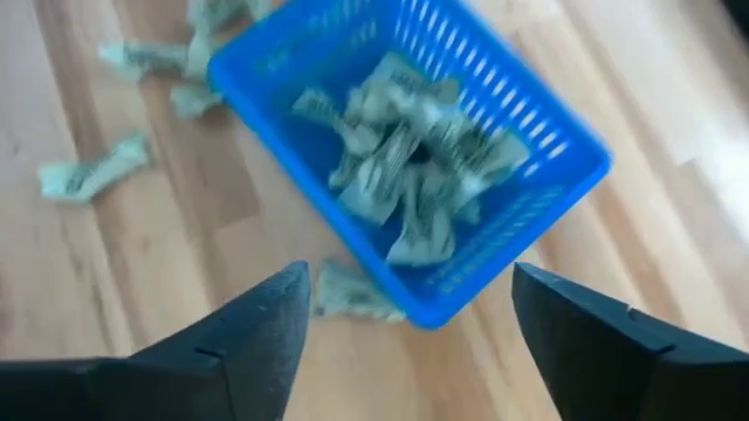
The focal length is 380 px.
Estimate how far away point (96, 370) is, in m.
0.036
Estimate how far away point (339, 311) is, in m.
0.205
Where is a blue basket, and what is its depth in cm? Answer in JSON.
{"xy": [318, 46], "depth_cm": 19.9}
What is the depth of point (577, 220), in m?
0.218
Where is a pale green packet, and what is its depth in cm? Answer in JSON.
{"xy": [74, 180], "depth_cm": 20.6}
